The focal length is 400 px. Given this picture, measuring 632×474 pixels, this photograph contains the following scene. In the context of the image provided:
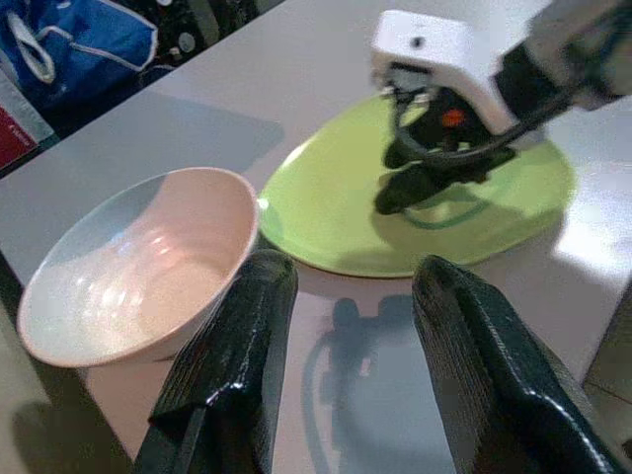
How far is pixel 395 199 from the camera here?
272 millimetres

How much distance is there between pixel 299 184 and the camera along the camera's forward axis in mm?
325

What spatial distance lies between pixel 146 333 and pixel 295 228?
0.126 m

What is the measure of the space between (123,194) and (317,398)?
0.206 metres

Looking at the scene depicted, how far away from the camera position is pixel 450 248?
24.4 cm

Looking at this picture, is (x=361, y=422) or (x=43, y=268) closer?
(x=361, y=422)

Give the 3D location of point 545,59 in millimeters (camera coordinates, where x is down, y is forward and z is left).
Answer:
(-84, 187, -106)

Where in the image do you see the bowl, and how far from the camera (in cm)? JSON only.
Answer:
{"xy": [139, 266], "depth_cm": 31.0}

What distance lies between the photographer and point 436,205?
272mm

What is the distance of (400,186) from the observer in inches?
10.54

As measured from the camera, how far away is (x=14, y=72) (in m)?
0.602

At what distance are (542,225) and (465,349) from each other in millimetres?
192

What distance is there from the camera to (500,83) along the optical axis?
0.202m

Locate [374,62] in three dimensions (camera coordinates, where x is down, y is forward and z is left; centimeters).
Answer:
(-8.7, 19.8, -2.7)

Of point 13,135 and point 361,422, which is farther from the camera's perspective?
point 13,135

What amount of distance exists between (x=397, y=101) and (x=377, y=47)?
3.0 cm

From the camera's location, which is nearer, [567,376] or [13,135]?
[567,376]

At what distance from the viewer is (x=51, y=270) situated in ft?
0.885
